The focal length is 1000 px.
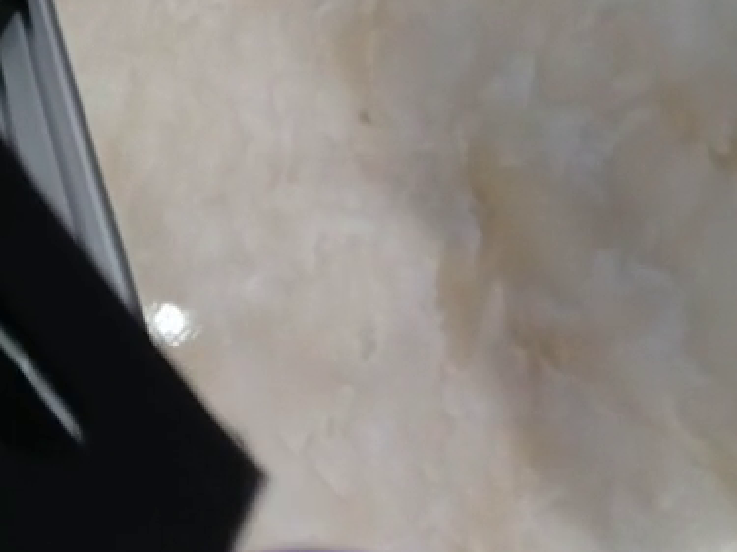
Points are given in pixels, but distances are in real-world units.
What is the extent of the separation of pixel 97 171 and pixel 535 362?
0.20m

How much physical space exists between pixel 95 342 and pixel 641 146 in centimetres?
13.6

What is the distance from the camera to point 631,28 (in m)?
0.20

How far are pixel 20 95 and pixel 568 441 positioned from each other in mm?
288

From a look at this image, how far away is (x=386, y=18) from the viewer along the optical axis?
246 mm

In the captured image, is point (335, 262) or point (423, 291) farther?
point (335, 262)

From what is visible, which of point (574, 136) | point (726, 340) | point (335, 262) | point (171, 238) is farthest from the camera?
point (171, 238)

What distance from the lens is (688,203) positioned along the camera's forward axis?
0.604 feet

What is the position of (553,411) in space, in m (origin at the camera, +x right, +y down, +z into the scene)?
(0.037, 0.027, 0.201)

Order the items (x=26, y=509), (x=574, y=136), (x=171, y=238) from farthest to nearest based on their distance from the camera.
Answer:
(x=171, y=238)
(x=574, y=136)
(x=26, y=509)

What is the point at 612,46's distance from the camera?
19.9 cm

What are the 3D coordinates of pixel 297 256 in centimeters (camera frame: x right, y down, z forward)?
(-1.8, -0.5, 26.1)

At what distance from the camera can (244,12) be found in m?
0.29

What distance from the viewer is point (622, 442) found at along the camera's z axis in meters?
0.19

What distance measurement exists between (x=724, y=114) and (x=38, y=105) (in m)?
0.28

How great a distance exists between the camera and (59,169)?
1.180 ft

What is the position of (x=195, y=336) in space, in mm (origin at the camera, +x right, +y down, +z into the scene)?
(-50, 18, 289)

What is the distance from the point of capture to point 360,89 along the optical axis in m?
0.25

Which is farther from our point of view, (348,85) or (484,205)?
(348,85)

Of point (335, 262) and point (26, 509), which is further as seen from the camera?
point (335, 262)

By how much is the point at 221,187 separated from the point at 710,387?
0.16 m

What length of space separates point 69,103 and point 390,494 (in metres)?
0.21

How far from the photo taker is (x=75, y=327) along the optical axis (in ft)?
0.28
